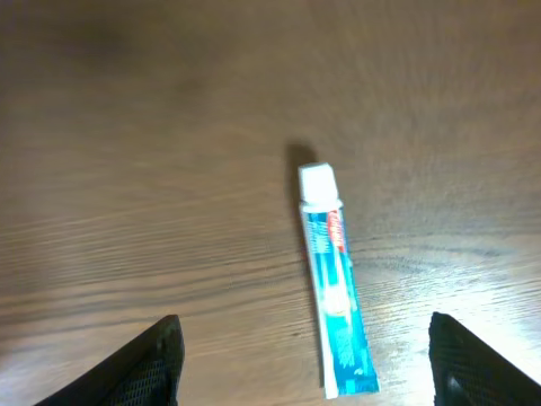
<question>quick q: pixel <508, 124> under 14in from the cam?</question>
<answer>yes</answer>
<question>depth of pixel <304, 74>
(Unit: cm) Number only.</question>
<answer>19.6</answer>
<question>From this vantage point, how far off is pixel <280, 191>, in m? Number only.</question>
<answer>0.208</answer>
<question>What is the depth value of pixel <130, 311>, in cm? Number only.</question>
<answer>22.5</answer>
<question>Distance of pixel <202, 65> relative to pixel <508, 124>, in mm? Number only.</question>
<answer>173</answer>
